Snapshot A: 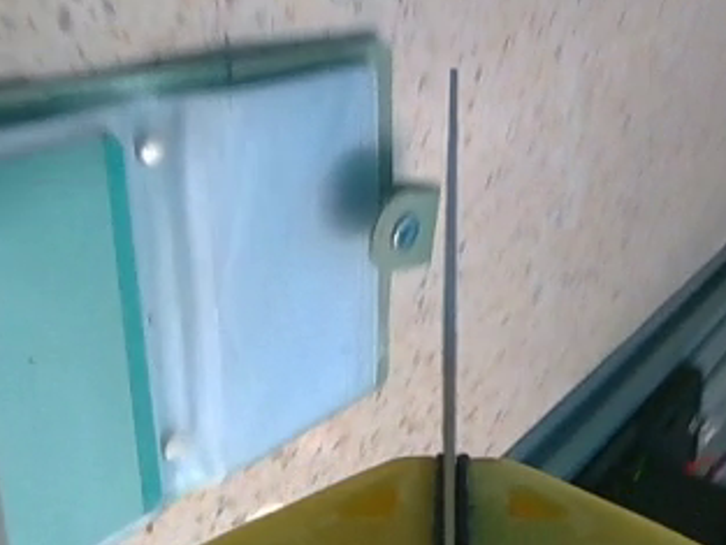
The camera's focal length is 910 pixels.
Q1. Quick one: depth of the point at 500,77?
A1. 0.294 meters

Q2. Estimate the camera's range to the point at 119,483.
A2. 0.203 meters

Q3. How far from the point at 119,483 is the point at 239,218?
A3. 0.062 meters

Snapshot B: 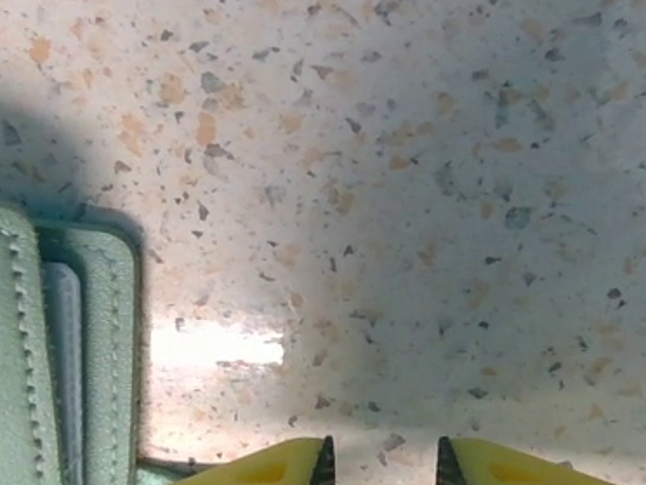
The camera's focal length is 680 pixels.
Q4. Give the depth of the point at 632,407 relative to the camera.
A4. 0.095 meters

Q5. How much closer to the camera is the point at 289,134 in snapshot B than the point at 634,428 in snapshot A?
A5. 0.355 meters

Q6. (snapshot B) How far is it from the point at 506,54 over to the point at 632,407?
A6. 0.053 meters

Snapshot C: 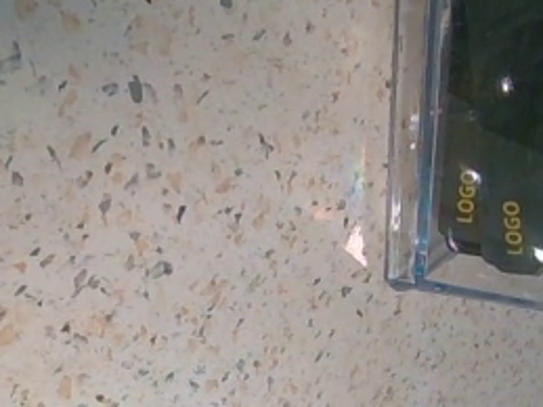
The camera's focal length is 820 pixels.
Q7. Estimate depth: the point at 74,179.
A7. 0.140 meters

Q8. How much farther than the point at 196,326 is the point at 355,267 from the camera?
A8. 0.044 meters

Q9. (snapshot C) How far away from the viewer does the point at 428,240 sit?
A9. 0.229 meters

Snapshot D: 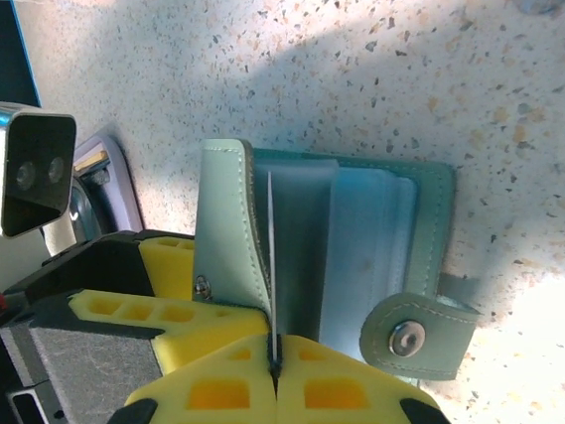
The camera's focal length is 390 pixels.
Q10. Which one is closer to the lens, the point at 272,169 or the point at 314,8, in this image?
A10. the point at 272,169

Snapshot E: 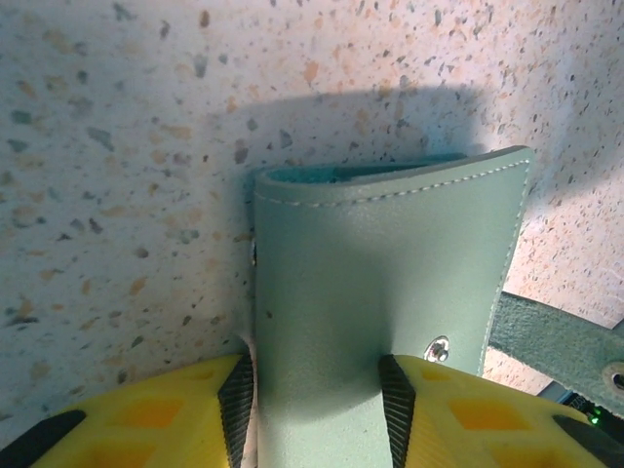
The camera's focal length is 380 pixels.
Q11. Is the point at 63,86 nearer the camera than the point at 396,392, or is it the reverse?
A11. the point at 63,86

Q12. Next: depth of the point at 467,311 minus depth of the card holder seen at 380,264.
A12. 0.025 meters

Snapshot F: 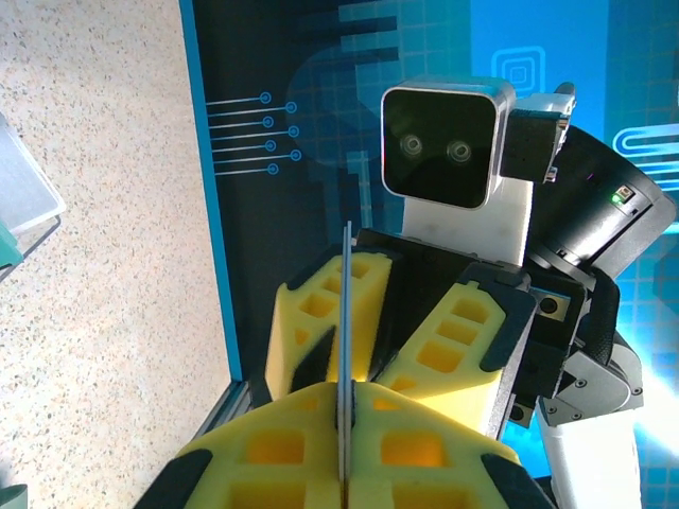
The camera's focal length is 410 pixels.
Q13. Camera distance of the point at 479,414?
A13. 0.102 meters

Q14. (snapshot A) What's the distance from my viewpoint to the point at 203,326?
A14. 0.211 meters

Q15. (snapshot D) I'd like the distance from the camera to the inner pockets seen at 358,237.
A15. 0.130 meters

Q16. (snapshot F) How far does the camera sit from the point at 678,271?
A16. 0.643 meters

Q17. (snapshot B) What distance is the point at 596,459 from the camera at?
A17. 0.099 meters

